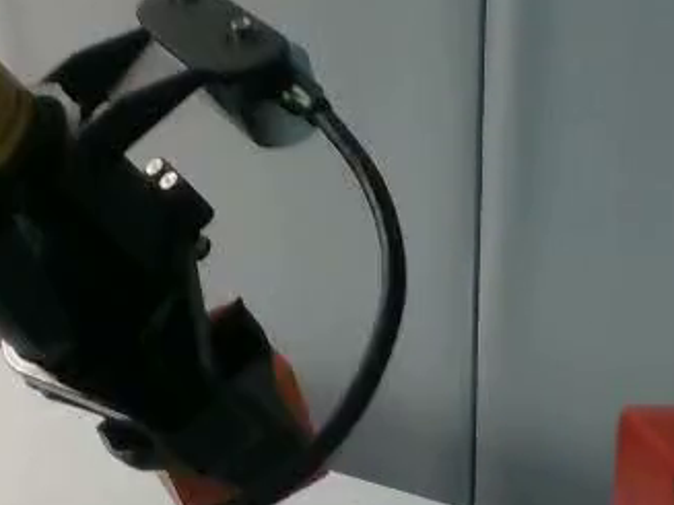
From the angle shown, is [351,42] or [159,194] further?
[351,42]

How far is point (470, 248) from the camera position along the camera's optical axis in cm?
82.8

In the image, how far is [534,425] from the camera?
869 mm

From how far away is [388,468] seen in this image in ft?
3.150

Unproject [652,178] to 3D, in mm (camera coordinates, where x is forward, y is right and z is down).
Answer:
(738, 186, -44)

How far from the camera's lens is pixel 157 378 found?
1.136ft

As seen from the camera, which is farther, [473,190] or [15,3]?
[15,3]

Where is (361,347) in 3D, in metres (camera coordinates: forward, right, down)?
(0.919, 0.018, 0.070)

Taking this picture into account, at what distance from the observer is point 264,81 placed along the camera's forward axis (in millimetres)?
364

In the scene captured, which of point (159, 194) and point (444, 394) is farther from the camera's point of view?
point (444, 394)

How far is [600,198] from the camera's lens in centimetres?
76.2

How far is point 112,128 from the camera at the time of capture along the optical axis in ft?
1.125

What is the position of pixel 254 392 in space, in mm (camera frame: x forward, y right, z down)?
(356, -23, 40)

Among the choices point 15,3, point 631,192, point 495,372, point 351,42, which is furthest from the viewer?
point 15,3

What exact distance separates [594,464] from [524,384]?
0.247 ft

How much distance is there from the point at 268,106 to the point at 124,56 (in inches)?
1.73

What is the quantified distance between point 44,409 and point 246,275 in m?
0.188

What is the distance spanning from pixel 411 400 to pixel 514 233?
6.92 inches

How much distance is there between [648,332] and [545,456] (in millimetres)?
138

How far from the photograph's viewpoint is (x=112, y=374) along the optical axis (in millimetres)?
347

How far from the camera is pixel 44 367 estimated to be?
0.353 meters

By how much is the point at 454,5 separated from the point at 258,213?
0.234 m

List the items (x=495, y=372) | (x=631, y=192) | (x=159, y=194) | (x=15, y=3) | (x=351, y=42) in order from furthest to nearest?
1. (x=15, y=3)
2. (x=495, y=372)
3. (x=351, y=42)
4. (x=631, y=192)
5. (x=159, y=194)
